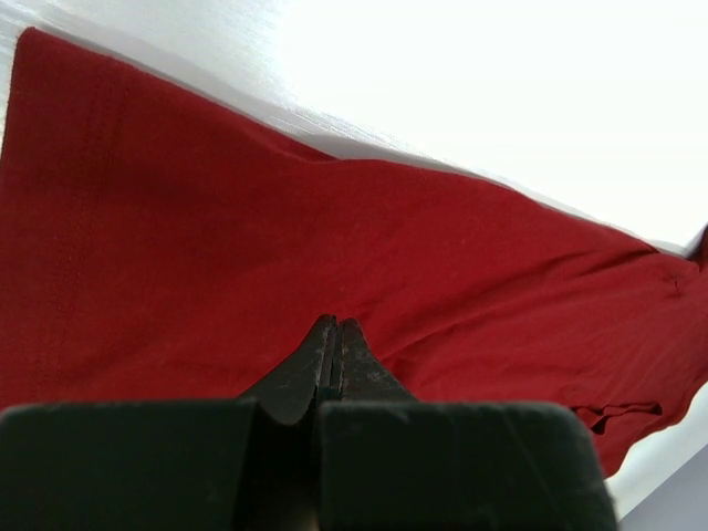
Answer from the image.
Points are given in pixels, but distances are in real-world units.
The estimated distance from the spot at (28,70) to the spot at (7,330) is 0.09 m.
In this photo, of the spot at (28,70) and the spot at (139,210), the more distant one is the spot at (139,210).
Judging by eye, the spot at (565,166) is 0.22 m from the camera.
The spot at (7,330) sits 0.16 m from the camera.
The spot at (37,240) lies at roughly 0.14 m from the camera.
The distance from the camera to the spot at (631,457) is 0.56 m.
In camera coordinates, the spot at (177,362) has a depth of 0.19 m.
